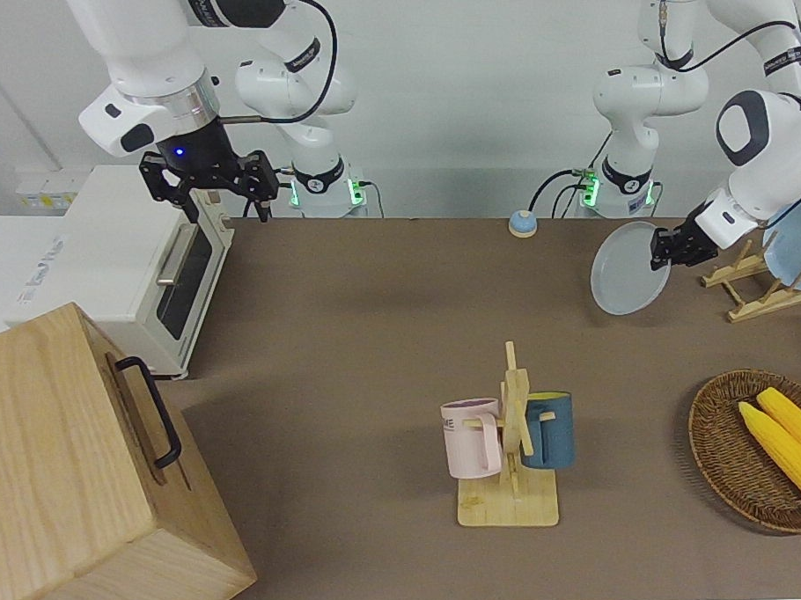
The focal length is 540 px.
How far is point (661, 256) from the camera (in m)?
0.96
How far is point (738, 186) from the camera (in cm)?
79.6
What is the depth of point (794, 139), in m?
0.72
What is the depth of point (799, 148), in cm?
71.4
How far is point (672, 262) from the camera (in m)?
0.98
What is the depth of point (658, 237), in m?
0.92
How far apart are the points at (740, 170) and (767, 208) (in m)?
0.07
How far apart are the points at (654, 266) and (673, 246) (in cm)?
7.0
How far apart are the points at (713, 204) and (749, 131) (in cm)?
10.9
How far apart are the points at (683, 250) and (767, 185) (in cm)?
19.1
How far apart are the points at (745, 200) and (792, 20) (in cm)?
28.9
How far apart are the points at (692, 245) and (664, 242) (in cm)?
5.5
